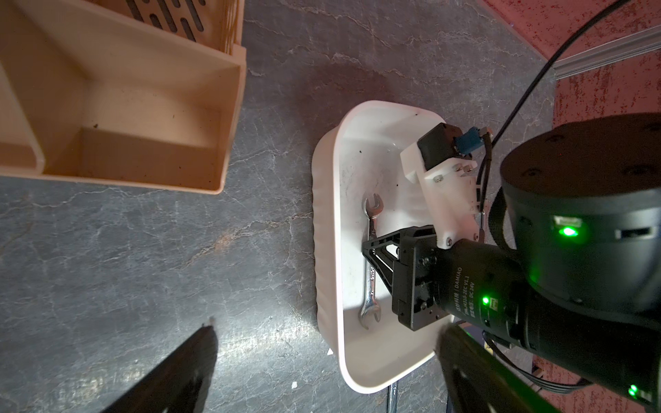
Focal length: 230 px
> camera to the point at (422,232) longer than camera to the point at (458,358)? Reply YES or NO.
YES
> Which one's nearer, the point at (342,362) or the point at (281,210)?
point at (342,362)
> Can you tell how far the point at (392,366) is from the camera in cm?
23.5
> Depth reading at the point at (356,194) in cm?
27.1
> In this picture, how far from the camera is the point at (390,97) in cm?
29.3
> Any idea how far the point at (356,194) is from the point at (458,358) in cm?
20.0
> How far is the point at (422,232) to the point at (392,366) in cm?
13.7
